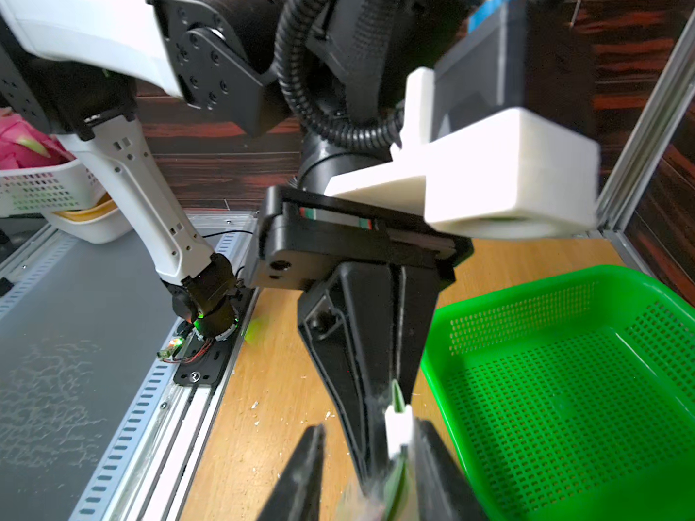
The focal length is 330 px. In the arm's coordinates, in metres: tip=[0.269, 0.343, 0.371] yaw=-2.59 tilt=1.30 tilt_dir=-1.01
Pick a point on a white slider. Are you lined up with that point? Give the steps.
White slider: at (396, 430)
Where the gripper would land if lowered straight down: (364, 479)
Gap right in the picture ~ 0.012 m
Gap up in the picture ~ 0.010 m
Picture right, in the arm's axes = (cos(yaw), sin(yaw)) = (cos(-2.59), sin(-2.59)) = (-0.852, -0.524)
Picture up, in the arm's axes = (-sin(yaw), cos(yaw)) = (0.524, -0.852)
Move = gap right * picture right + gap up * picture up = 0.012 * (-0.852, -0.524) + 0.010 * (0.524, -0.852) = (-0.005, -0.015) m
Goal = tip + move = (0.269, 0.343) + (-0.005, -0.015) = (0.264, 0.328) m
Distance to move = sqrt((-0.005)**2 + (-0.015)**2) = 0.016 m
Lined up (within 0.02 m)? 0.016 < 0.02, so yes
